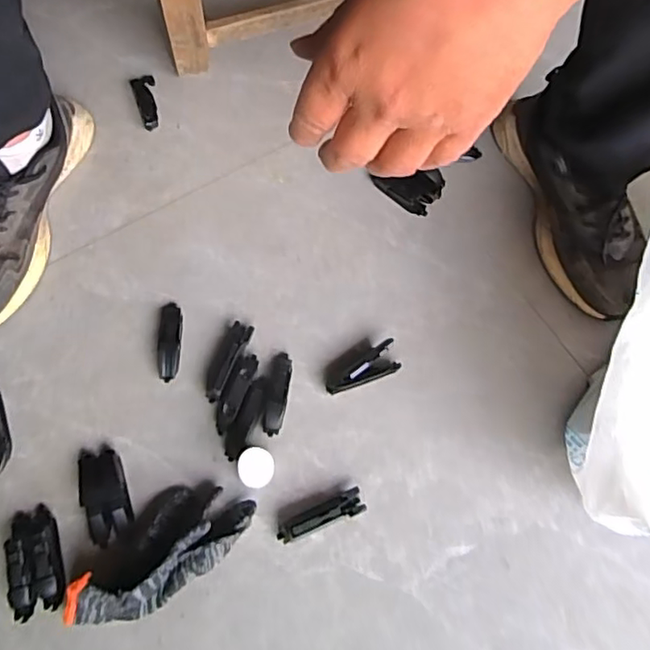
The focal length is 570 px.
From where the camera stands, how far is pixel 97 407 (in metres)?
0.599

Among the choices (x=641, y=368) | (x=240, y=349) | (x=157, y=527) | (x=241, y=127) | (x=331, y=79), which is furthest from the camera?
(x=241, y=127)

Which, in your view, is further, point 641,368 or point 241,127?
point 241,127

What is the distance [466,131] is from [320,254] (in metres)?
0.423

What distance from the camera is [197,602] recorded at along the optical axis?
0.572 m

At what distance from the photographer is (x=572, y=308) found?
2.211ft

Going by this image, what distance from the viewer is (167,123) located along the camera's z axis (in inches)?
27.13

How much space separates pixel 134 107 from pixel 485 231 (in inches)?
18.83

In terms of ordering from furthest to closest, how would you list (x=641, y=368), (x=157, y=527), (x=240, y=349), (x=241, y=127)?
(x=241, y=127), (x=240, y=349), (x=157, y=527), (x=641, y=368)

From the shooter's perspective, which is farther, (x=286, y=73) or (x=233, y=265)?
(x=286, y=73)

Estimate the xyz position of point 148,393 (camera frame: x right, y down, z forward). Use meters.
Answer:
(-0.186, 0.061, 0.611)

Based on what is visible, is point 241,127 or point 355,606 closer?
point 355,606

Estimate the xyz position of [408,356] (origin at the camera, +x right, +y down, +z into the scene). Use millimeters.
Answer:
(89, 24, 647)

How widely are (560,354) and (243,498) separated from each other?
37.2cm

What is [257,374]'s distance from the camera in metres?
0.619

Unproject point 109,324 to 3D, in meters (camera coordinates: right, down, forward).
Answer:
(-0.237, -0.009, 0.621)

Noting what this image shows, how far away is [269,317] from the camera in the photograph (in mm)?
646

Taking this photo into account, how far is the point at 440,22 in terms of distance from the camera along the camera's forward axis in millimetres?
203

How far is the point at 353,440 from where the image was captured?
62.0 centimetres

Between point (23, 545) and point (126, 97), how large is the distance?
514mm

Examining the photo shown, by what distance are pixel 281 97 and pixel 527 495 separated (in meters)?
0.548

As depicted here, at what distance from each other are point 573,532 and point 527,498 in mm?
47

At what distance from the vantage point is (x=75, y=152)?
0.640 meters
